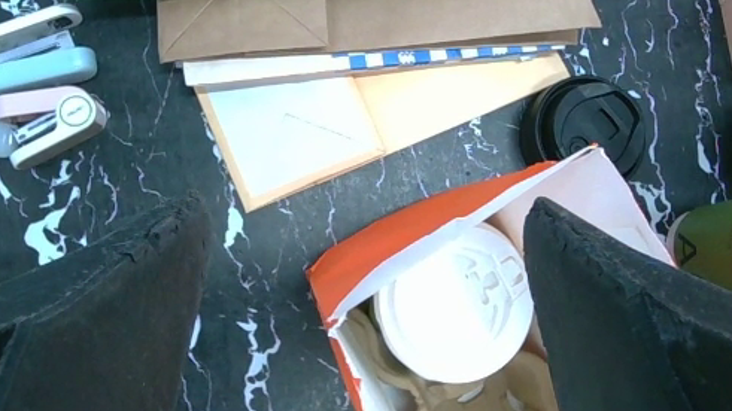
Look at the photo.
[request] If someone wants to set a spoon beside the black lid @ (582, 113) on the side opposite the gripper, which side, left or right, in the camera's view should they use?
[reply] Right.
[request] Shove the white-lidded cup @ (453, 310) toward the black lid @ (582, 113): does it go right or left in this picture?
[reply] Right.
